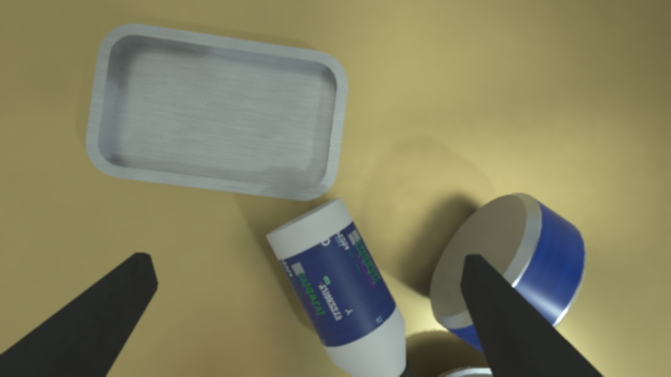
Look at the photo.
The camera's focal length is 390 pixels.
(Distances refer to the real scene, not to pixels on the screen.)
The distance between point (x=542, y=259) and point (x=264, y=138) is 6.5in.
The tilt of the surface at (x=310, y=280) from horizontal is 29°.
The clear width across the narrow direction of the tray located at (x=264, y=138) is 3.0in.
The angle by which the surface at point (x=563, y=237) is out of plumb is 51°.
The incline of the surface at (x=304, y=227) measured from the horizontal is 4°.
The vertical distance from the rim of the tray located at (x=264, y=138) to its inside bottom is 0.5in.
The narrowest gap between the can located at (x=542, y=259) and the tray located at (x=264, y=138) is 3.3in.
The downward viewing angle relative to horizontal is 86°.
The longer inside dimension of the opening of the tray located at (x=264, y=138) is 5.2in.
